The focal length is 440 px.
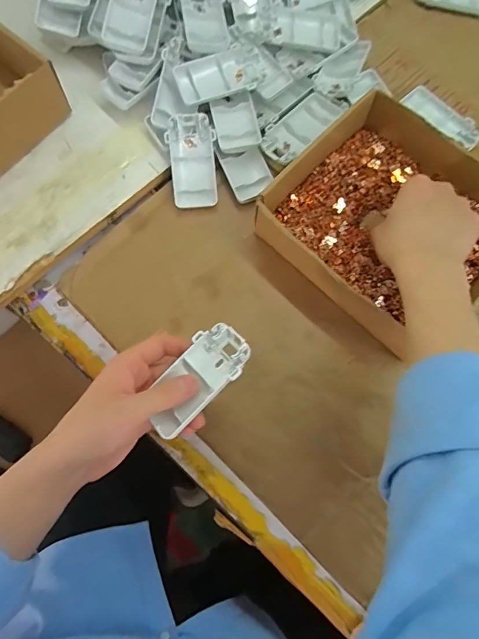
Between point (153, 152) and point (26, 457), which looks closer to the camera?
point (26, 457)

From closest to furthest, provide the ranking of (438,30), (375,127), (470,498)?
(470,498)
(375,127)
(438,30)

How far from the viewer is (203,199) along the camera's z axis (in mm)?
470

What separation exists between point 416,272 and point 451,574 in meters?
0.212

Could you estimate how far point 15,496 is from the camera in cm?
30.8

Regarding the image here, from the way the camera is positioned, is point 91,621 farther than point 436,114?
No

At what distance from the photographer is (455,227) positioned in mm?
357

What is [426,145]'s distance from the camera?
1.466 feet

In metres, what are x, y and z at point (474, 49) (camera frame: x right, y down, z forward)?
(0.286, -0.328, 0.547)

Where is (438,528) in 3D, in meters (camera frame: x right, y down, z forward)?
(0.103, 0.108, 0.226)

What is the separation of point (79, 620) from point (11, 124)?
19.96 inches

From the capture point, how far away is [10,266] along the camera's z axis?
1.439 feet

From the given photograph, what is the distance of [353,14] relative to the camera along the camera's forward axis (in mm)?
546

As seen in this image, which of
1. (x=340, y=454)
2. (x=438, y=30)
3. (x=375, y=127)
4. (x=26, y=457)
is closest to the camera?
(x=26, y=457)

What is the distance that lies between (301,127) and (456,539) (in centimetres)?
42.0

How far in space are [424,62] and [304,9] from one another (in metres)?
0.158

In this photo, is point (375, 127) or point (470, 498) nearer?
point (470, 498)

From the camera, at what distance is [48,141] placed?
488 mm

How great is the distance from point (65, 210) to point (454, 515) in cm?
43.5

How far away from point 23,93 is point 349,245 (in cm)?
35.3

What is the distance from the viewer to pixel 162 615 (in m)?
0.476

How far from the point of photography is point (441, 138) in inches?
17.13

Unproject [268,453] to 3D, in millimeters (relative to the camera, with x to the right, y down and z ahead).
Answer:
(28, 129, 419)
